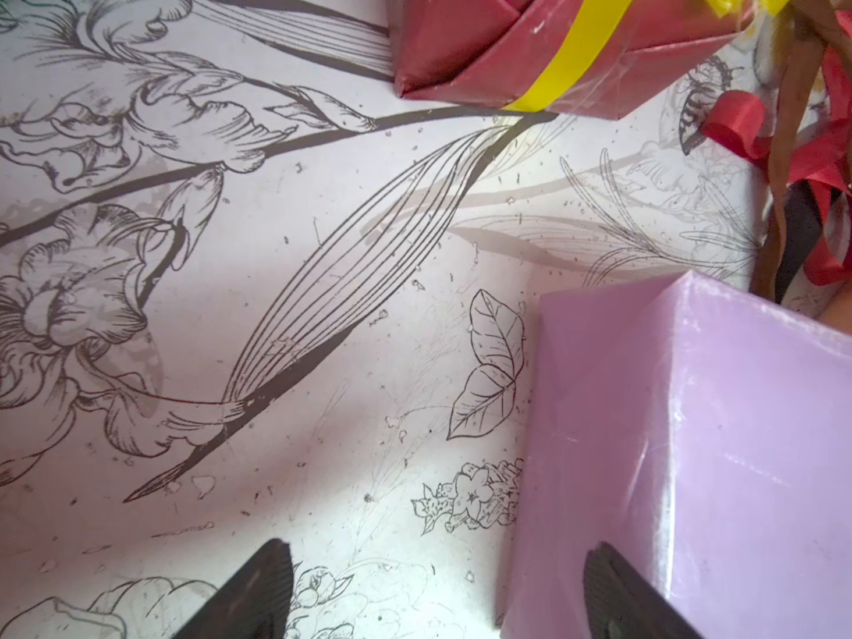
If this photo were flipped vertically, would the red ribbon @ (752, 146) appear on the left or right side of the gripper?
A) left
B) right
B) right
If the gripper moves left in the camera's view, relative to the red ribbon @ (752, 146) is it heading away from it or toward it?
A) away from it
B) toward it
A) away from it
